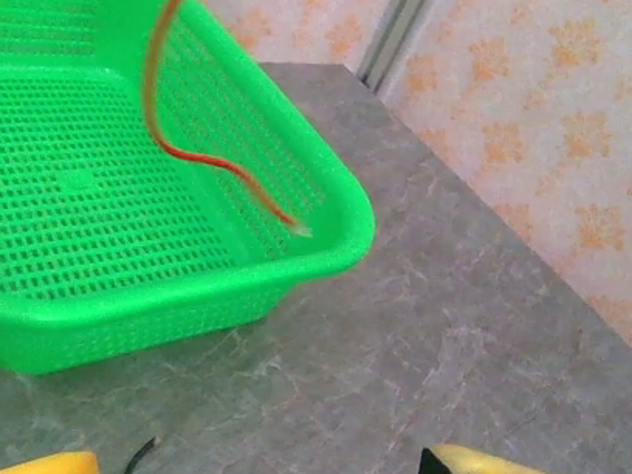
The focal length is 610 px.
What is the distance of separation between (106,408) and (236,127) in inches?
9.25

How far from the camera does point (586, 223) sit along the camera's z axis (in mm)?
659

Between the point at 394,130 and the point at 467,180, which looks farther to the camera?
the point at 467,180

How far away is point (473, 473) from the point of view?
3.22 inches

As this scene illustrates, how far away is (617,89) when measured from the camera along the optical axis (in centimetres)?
61.9

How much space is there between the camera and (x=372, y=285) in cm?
49.3

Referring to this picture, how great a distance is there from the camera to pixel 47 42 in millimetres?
514

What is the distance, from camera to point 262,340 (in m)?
0.405

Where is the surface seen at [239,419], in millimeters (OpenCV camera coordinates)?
(-45, 107, 353)

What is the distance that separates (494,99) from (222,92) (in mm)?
366

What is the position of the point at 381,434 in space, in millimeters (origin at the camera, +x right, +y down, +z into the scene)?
(41, 125, 389)

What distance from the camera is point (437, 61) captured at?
764 millimetres

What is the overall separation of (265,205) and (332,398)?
5.61 inches

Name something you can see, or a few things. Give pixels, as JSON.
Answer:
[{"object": "red cable", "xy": [151, 98]}]

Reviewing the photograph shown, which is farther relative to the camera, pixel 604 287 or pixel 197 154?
pixel 604 287

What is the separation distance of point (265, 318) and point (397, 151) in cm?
32.1

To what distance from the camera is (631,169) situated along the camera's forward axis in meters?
0.619

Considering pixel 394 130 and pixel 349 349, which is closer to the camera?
pixel 349 349
